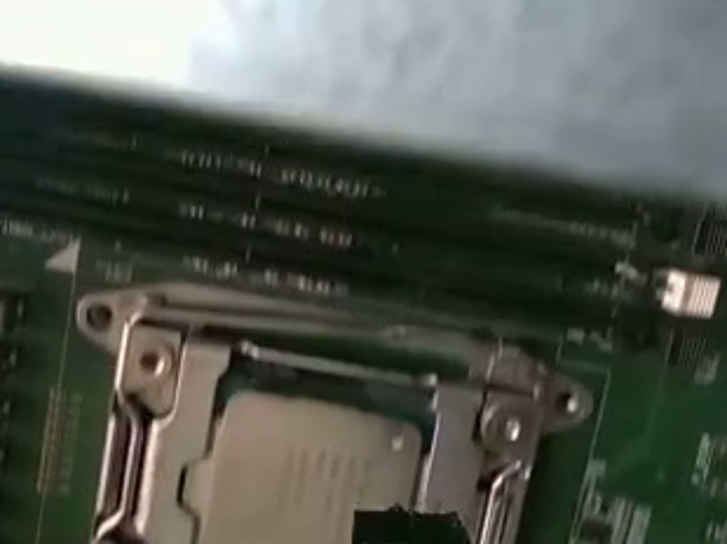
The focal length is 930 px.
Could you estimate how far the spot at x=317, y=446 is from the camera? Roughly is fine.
184 millimetres.
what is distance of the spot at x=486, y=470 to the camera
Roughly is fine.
189 millimetres.
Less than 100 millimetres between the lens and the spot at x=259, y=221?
No.
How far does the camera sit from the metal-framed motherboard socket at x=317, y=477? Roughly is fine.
185 millimetres.
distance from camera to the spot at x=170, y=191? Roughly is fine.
181 millimetres.
